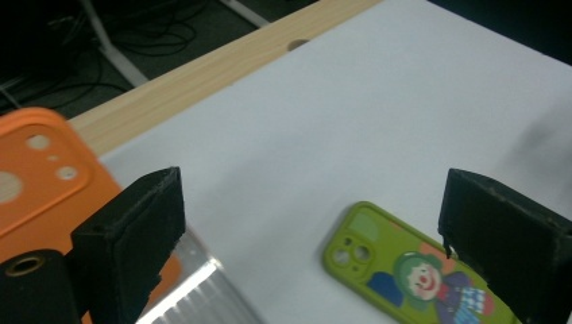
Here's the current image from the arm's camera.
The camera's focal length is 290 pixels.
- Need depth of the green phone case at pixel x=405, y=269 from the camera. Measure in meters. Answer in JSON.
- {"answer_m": 0.239}
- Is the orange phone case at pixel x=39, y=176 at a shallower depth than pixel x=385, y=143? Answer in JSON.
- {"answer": true}
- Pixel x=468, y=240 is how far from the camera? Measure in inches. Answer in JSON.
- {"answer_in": 3.2}
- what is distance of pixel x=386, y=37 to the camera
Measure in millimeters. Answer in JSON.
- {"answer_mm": 448}
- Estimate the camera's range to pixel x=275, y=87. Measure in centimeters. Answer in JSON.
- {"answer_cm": 37.4}
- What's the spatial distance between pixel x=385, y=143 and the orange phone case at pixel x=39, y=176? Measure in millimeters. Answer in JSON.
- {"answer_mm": 299}
